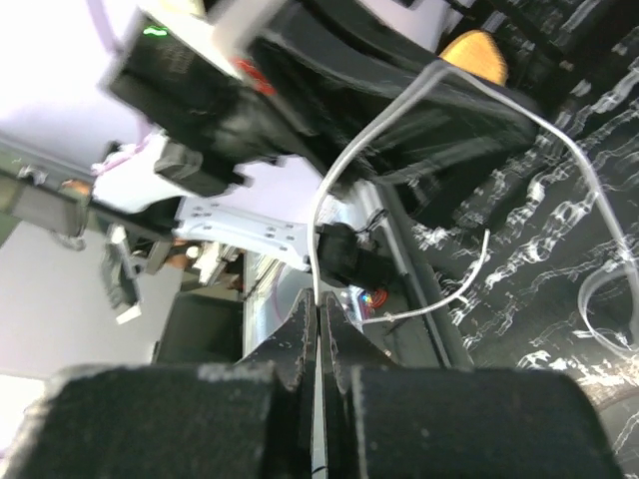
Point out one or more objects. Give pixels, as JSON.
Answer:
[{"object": "white cable", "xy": [340, 161]}]

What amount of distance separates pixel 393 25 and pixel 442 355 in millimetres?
546

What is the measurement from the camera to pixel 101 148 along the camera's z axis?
0.76 metres

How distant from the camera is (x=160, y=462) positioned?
0.096 feet

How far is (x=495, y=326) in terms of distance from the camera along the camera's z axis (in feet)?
1.48

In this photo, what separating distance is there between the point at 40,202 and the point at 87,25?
334 mm

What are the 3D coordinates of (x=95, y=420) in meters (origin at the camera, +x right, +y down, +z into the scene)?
(-0.018, 0.014, 0.031)

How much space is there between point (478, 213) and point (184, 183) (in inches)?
15.21

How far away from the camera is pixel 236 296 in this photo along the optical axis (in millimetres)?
1716

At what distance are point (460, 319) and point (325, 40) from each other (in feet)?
1.35

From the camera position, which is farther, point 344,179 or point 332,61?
point 344,179

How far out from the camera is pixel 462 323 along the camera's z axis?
492mm

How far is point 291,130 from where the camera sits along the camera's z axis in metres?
0.20

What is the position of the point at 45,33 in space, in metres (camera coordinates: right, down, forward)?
(-0.442, -0.335, 0.615)

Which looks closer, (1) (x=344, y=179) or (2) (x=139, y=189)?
(1) (x=344, y=179)

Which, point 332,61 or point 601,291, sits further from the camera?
point 601,291

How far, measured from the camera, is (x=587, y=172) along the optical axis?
16.41 inches

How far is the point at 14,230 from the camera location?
201.1 cm
